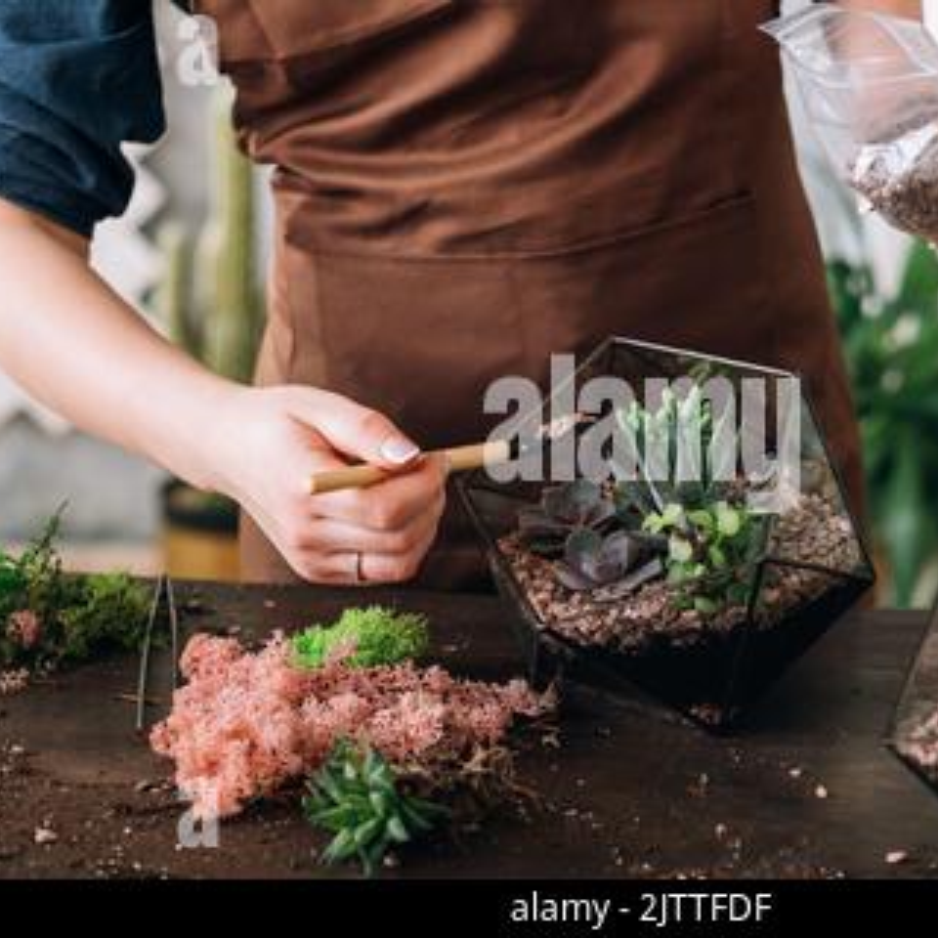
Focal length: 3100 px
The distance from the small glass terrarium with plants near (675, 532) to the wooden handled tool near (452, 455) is 14 centimetres.
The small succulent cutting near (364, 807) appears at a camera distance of 137 centimetres.
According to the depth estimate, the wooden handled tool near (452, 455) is 153 centimetres from the camera.
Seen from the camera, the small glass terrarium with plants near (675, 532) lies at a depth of 144 centimetres.
